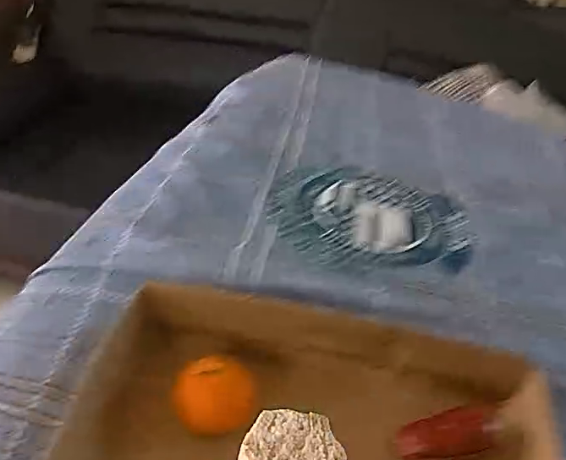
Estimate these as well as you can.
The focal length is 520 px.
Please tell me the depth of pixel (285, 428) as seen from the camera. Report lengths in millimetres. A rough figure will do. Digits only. 120
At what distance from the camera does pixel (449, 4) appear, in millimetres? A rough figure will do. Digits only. 1173
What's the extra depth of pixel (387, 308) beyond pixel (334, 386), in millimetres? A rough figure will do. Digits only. 60
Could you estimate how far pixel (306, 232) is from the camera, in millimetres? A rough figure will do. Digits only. 360
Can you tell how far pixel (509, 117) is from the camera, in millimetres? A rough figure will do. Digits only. 635
